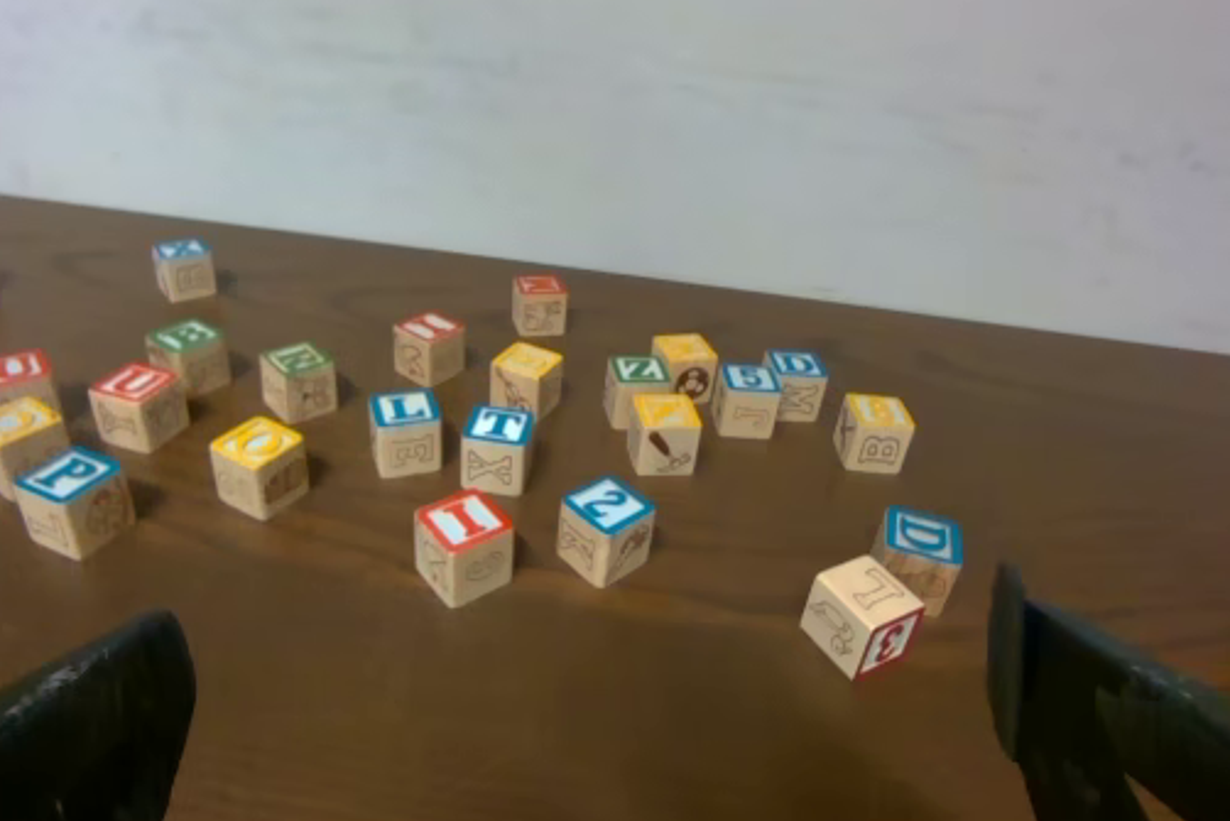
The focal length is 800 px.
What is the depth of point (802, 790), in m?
0.264
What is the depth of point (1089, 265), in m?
0.578
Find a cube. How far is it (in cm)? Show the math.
Location: (861, 626)
Edge pixels: (819, 574), (901, 656)
Size in the image = √((901 - 819)² + (656 - 574)²) = 116 px
Real size ≈ 4.5 cm
Depth = focal length × real size / size in the image = 800 × 4.5 / 116 = 31.0 cm
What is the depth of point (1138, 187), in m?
0.546
